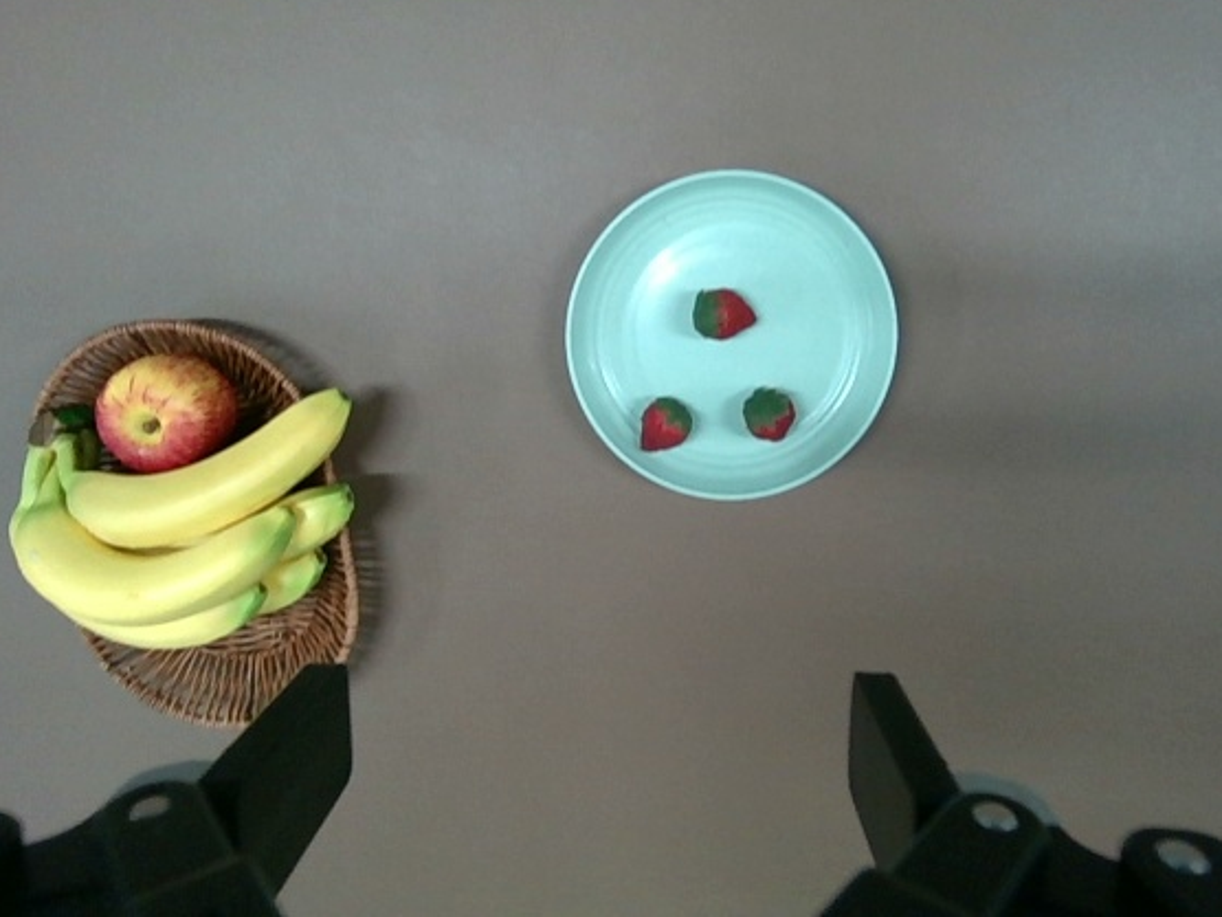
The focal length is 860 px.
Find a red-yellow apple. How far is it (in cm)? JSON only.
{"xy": [168, 410], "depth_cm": 49.6}
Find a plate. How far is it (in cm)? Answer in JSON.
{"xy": [752, 234], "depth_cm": 51.5}
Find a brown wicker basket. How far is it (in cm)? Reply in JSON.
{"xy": [216, 685], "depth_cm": 58.9}
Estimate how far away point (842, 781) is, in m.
0.59
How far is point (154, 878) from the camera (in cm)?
8.7
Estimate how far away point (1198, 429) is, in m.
0.53
